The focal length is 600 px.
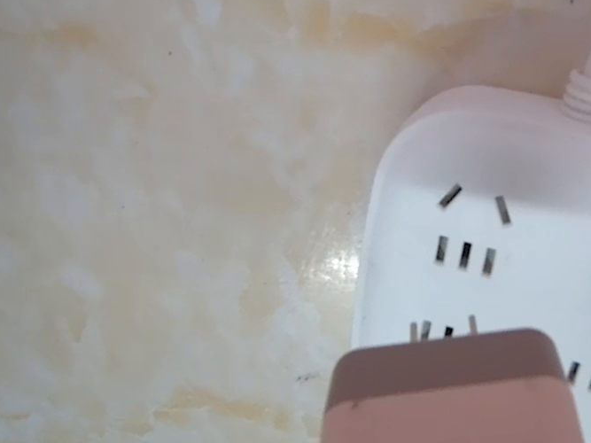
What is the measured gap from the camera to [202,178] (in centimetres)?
21.0

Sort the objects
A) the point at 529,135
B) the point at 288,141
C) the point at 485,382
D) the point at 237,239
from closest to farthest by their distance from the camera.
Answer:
the point at 485,382 < the point at 529,135 < the point at 288,141 < the point at 237,239

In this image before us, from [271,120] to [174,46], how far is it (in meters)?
0.035

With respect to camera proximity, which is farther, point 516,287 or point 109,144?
point 109,144

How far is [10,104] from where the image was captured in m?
0.228

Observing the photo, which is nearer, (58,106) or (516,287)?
(516,287)

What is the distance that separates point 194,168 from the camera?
0.209 meters

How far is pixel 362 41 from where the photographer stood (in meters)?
0.169

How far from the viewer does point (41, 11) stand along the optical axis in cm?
20.9

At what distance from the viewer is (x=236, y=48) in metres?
0.186

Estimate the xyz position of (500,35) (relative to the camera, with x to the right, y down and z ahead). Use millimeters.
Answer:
(55, -47, 152)

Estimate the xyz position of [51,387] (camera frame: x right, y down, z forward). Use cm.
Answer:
(-9.2, 6.2, 28.0)

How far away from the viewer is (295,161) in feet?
0.634

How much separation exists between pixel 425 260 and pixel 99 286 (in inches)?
5.42

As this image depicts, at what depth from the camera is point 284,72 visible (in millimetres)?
183

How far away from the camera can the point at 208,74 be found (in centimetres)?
19.4

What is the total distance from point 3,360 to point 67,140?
0.344ft

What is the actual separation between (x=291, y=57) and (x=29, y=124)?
0.320 feet

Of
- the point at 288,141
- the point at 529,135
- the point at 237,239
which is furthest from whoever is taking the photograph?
the point at 237,239

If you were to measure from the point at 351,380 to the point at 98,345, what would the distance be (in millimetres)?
177

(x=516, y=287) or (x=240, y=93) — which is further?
(x=240, y=93)

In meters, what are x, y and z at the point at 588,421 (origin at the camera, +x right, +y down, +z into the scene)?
(0.081, 0.053, 0.153)

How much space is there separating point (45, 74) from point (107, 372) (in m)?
0.110
